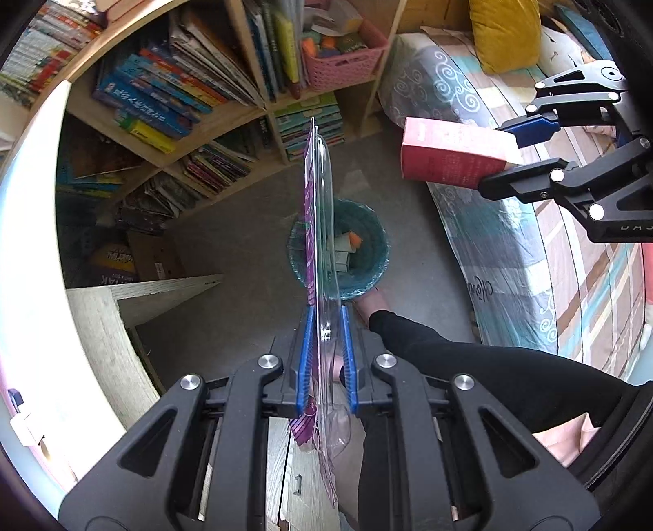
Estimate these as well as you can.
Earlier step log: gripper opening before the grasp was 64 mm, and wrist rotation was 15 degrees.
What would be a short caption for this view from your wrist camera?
Gripper holding clear plastic packaging in a bedroom
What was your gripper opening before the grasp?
My gripper opening before the grasp was 64 mm.
For the wooden bookshelf at (198, 137) and the pink plastic basket at (342, 61), whose distance to the camera is larger? Tell me briefly.
Looks like the wooden bookshelf.
Is the small teal trash bin at (367, 261) less than 170 cm away from where the picture was taken? Answer yes or no.
yes
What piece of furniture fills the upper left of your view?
A wooden bookshelf
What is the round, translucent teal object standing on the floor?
It is a small trash bin with a few bits of rubbish inside.
